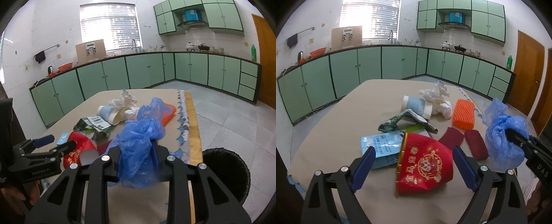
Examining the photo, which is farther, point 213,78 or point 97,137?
point 213,78

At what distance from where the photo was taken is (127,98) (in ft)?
0.965

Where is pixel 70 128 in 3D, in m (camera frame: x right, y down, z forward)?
(-0.249, 0.060, 0.325)

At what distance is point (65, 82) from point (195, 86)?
2478mm

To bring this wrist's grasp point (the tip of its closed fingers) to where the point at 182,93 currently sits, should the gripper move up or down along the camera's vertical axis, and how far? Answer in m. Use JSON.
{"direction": "up", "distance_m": 0.124}

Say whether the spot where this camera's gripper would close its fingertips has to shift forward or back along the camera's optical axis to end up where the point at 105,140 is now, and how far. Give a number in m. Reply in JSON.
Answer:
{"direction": "forward", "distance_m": 0.130}

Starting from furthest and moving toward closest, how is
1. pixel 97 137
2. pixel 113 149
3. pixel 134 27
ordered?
pixel 134 27
pixel 97 137
pixel 113 149

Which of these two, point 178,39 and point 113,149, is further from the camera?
point 178,39

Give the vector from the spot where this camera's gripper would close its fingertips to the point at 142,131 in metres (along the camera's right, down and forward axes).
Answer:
(0.003, -0.017, -0.023)

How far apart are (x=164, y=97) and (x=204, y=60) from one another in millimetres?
2003

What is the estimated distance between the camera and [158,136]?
110mm

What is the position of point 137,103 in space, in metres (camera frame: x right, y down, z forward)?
(-0.007, -0.037, 0.427)

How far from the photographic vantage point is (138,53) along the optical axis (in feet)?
5.877

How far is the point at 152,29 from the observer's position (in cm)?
220.6

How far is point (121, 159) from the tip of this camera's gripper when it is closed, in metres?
0.043

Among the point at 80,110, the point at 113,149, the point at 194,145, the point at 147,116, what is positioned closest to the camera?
the point at 113,149

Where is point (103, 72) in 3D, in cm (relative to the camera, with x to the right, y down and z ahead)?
(-58.8, -66.3, 158.9)

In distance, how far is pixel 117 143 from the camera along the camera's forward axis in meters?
0.106

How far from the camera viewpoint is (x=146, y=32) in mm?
2175

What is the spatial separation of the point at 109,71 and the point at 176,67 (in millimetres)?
1678

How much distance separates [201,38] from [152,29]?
1.327 meters

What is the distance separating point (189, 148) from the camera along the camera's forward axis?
0.203 meters

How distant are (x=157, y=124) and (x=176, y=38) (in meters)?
3.320

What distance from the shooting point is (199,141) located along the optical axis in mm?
223

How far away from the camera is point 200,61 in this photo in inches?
68.81

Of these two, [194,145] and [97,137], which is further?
[97,137]

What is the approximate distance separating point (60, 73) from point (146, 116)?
1.708 m
